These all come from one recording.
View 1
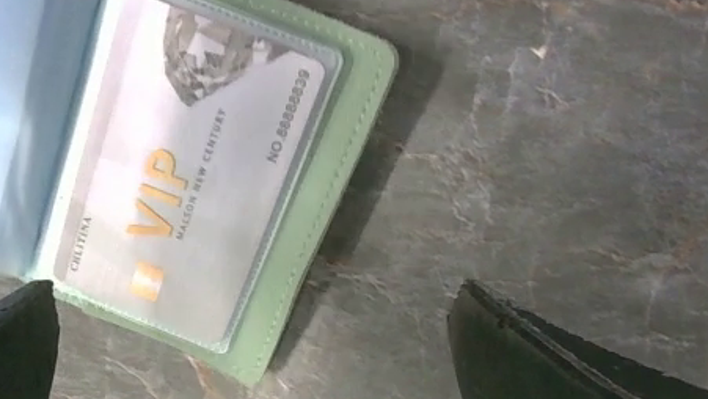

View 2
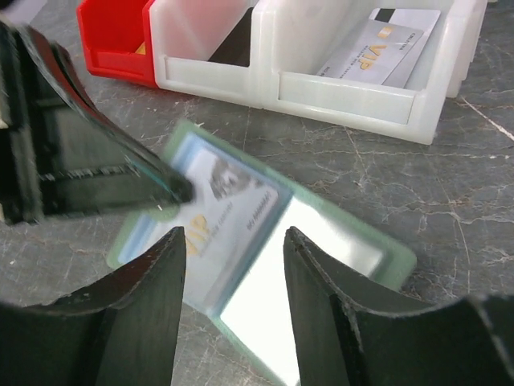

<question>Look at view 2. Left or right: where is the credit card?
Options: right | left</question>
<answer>right</answer>
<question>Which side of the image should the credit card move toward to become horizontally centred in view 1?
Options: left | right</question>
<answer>right</answer>
